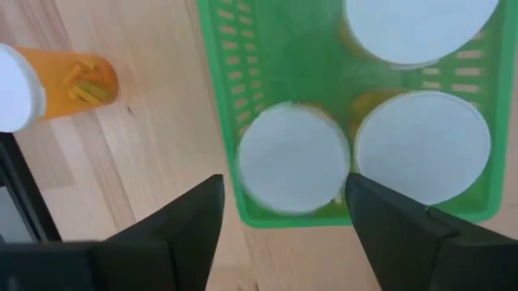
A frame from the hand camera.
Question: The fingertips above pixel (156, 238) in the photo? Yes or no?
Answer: yes

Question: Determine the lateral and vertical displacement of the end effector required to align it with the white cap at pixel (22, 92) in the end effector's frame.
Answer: left 12.8 cm, up 3.5 cm

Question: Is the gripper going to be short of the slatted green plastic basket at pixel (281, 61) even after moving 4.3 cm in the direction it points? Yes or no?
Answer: yes

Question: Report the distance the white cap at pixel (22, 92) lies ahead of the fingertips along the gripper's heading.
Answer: 3.4 cm

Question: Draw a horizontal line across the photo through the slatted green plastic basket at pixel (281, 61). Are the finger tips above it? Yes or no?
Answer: no

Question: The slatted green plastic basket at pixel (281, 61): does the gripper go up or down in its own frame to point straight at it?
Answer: up

